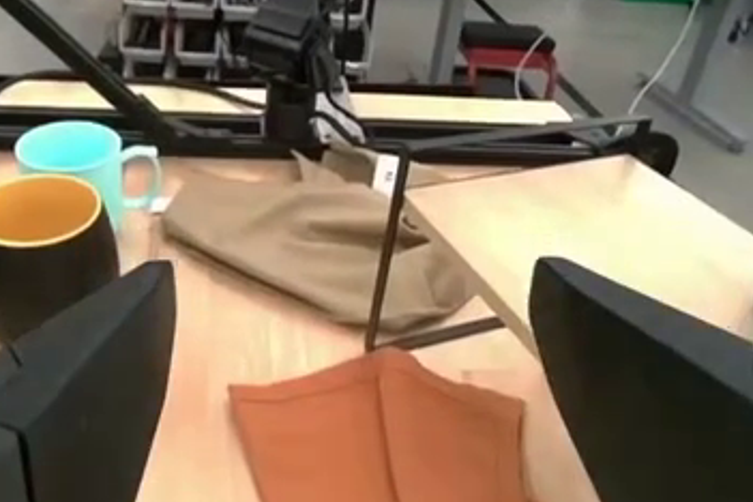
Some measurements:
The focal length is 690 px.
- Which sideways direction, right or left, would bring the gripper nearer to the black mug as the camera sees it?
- left
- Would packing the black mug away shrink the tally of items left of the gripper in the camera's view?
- yes
